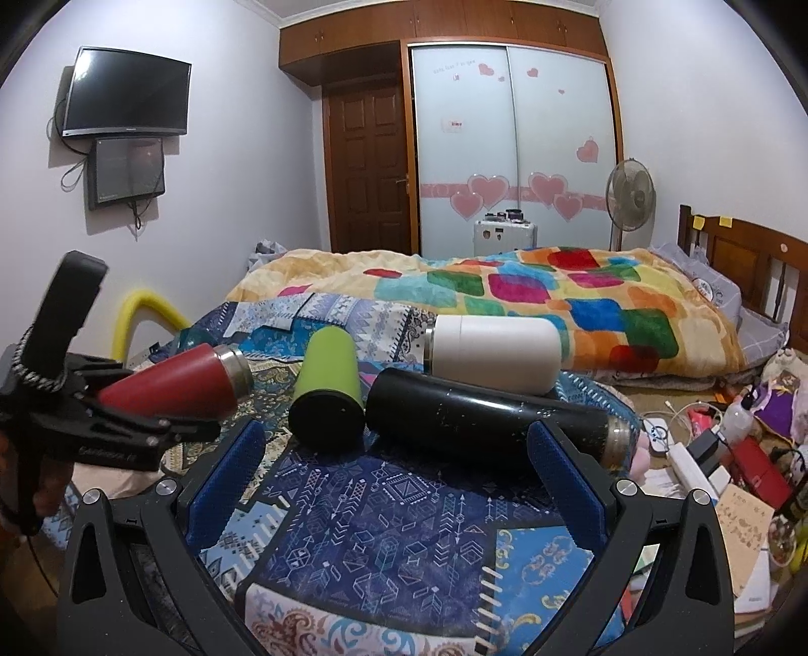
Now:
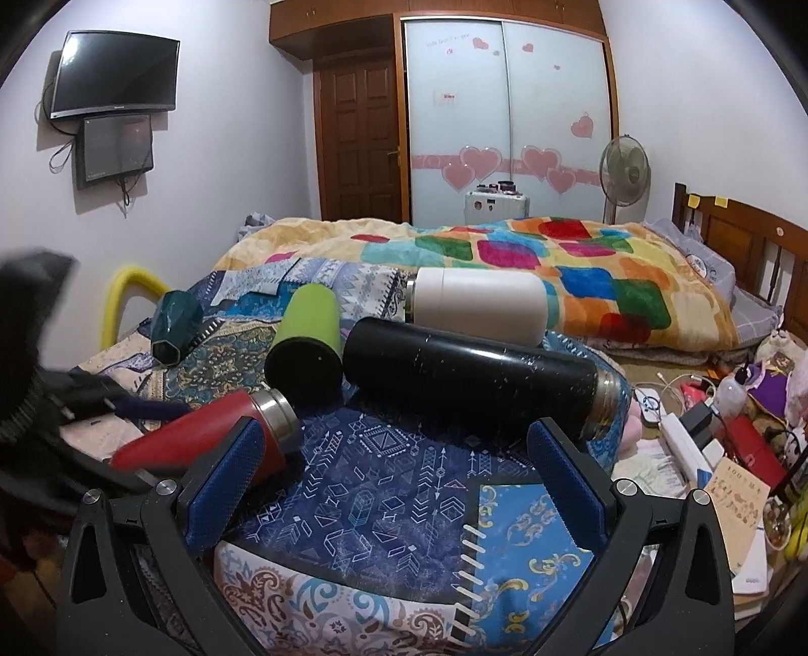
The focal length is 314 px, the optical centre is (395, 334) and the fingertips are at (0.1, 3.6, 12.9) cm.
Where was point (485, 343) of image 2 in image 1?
[504, 397]
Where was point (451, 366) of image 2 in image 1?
[471, 421]
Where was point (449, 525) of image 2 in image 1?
[468, 567]
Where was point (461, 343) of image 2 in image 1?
[481, 397]
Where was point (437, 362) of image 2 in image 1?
[458, 417]
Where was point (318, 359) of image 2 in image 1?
[342, 411]
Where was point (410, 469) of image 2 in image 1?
[431, 515]
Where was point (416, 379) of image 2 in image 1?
[436, 429]
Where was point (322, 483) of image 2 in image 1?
[349, 530]
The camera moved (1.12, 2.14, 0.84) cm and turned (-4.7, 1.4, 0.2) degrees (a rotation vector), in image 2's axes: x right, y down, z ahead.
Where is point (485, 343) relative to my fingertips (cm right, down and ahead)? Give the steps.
In image 1: (504, 397)
Lens distortion: too large to triangulate
Depth by eye ≈ 21.3 cm
Right of the camera ≈ 6.3 cm
Down from the camera ≈ 0.6 cm
From the fingertips = (right, down, depth) − fingertips = (6.3, 0.6, 21.3) − (0.1, 3.6, 12.9) = (6.2, -3.0, 8.4) cm
Would the fingertips close on that exact spot? no
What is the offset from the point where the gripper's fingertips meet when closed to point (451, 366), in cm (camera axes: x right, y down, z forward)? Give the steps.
In image 1: (471, 421)
Lens distortion: too large to triangulate
Depth by eye ≈ 20.8 cm
Right of the camera = (x − centre x) × depth / focal length = (451 − 395) × 20.8 / 314 = 3.7 cm
Down from the camera = (y − centre y) × depth / focal length = (366 − 334) × 20.8 / 314 = 2.1 cm
From the fingertips = (right, down, depth) − fingertips = (3.7, 2.1, 20.8) − (0.1, 3.6, 12.9) = (3.6, -1.5, 7.9) cm
Would the fingertips close on that exact spot? no
